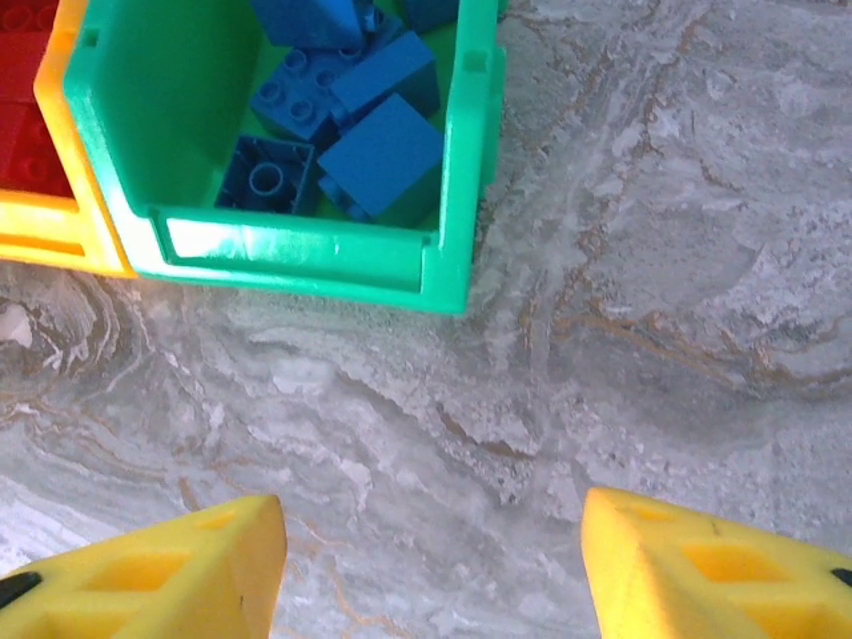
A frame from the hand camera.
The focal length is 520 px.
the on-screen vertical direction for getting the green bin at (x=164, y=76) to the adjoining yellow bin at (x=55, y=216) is down
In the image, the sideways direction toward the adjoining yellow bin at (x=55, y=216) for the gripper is left.
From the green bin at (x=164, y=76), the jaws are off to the right as seen in the photo.
